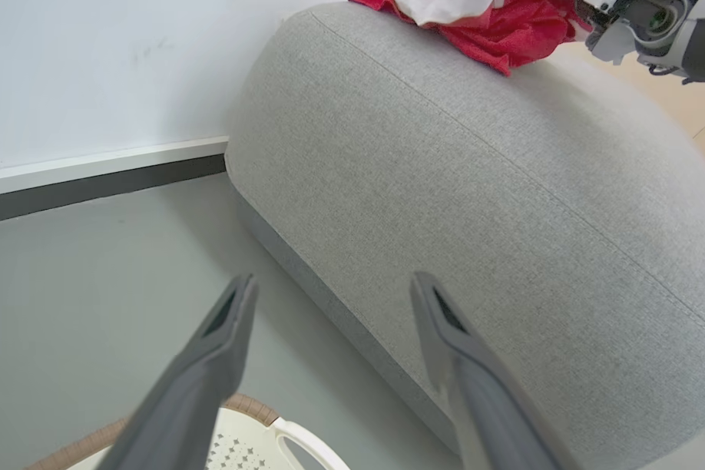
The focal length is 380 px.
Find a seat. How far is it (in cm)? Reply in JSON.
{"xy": [485, 216], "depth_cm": 30.1}
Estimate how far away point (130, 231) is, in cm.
51.5
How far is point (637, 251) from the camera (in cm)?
27.0
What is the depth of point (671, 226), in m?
0.287
